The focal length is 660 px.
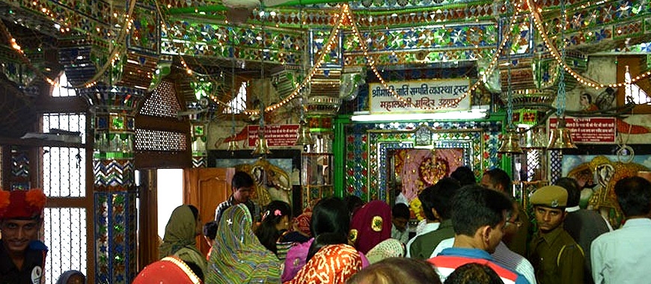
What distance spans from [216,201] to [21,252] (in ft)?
16.5

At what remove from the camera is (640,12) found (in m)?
6.20

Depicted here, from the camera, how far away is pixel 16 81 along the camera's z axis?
6.85 meters

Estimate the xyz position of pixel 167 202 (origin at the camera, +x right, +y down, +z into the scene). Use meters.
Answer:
(-2.14, 0.83, 9.03)

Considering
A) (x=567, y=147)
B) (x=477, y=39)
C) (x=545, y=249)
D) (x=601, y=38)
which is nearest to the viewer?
(x=545, y=249)

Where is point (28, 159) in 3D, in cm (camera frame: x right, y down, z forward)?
(-315, 19, 702)

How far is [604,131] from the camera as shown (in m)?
8.25

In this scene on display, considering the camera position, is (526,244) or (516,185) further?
(516,185)

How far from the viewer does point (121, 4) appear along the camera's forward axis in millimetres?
6426

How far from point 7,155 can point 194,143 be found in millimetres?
3156

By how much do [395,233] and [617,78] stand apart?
3922mm

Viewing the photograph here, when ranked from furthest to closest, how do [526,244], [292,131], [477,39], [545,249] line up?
1. [292,131]
2. [477,39]
3. [526,244]
4. [545,249]

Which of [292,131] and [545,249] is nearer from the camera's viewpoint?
[545,249]

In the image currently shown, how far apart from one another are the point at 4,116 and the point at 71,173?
90cm

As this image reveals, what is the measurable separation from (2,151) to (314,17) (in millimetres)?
3800

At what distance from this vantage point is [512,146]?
6.59 meters

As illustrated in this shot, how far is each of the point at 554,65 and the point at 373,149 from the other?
302 cm

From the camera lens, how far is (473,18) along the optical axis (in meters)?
7.81

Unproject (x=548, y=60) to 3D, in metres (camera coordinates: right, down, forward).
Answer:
(2.48, -0.91, 7.40)

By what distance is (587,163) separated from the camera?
27.0ft

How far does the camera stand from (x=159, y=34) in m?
7.12

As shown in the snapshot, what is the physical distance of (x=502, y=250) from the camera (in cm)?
281

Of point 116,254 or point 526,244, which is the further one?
point 116,254
